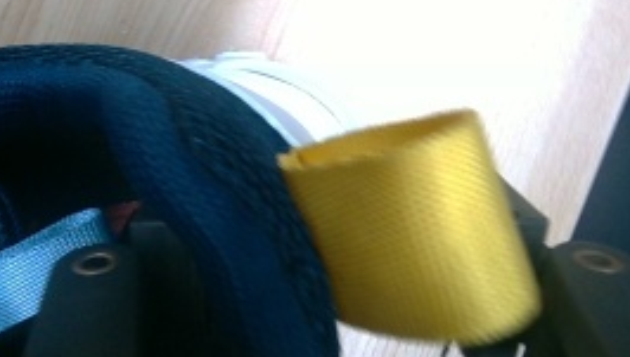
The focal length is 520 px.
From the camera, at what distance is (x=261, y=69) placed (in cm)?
15.1

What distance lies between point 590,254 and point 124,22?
0.130 metres

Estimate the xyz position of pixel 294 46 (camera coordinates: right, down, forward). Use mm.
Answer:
(-6, -40, 155)

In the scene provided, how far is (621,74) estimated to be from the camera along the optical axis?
17.5cm

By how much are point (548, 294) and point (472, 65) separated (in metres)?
0.103

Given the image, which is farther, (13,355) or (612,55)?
(612,55)

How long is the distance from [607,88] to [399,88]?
0.070m

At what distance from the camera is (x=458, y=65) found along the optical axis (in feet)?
0.539

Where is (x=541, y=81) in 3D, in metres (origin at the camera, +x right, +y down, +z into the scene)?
(0.072, -0.031, 0.170)

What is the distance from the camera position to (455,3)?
164mm

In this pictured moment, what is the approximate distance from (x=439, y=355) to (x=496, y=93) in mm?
85

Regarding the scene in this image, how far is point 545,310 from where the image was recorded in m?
0.078

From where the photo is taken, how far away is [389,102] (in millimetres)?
161

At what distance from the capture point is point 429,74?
0.163 metres

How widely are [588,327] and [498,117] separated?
0.111 meters

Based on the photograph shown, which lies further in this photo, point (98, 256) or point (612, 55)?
point (612, 55)

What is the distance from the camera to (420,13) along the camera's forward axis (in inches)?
6.36

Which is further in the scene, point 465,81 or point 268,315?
point 465,81

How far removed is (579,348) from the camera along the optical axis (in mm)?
67

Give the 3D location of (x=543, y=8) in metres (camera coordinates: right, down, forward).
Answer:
(0.072, -0.054, 0.169)
